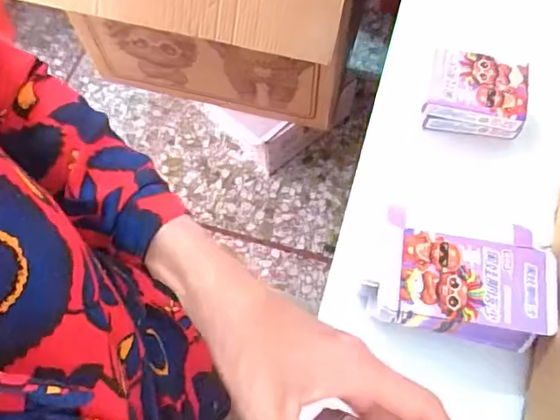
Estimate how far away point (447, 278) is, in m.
0.38
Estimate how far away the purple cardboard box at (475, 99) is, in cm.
47.7
